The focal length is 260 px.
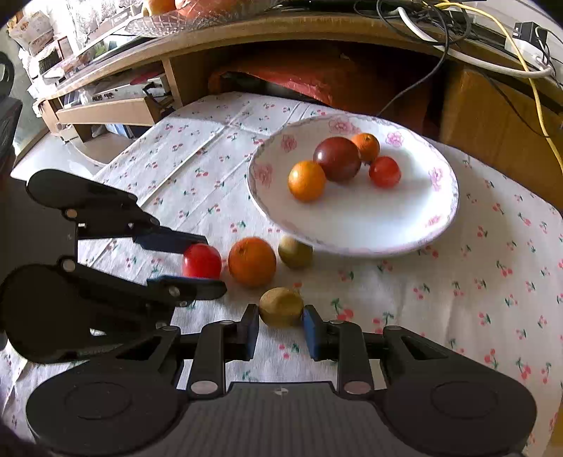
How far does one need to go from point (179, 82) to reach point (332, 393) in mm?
451

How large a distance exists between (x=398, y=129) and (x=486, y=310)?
0.641ft

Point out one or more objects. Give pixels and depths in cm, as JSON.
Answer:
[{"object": "brown fruit", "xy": [281, 307], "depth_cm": 14.5}, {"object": "orange", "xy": [252, 261], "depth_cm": 17.2}]

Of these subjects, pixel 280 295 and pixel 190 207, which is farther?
pixel 190 207

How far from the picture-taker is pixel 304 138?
0.838 feet

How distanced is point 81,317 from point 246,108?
0.350 metres

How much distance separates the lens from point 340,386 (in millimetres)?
56

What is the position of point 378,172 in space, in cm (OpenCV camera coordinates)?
(8.3, -6.5, 20.9)

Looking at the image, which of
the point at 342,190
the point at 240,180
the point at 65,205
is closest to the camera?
the point at 65,205

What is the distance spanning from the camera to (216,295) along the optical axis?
171mm

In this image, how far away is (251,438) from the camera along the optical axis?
39 mm

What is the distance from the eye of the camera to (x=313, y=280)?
7.37 inches

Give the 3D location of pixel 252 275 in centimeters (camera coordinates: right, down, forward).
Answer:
(-2.1, 1.8, 17.2)

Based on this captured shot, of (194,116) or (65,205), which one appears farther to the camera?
(194,116)

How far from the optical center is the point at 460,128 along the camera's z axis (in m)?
0.218

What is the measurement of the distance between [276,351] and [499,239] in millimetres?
217

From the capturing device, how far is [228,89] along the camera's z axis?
37.8 centimetres

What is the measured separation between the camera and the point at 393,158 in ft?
0.780
